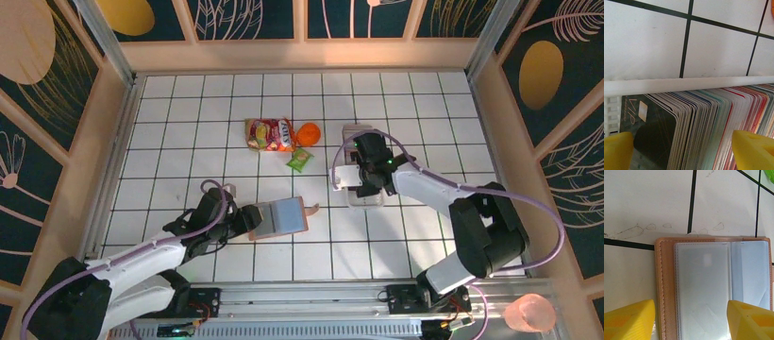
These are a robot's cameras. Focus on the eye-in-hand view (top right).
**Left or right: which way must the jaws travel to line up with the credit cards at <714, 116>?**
Right

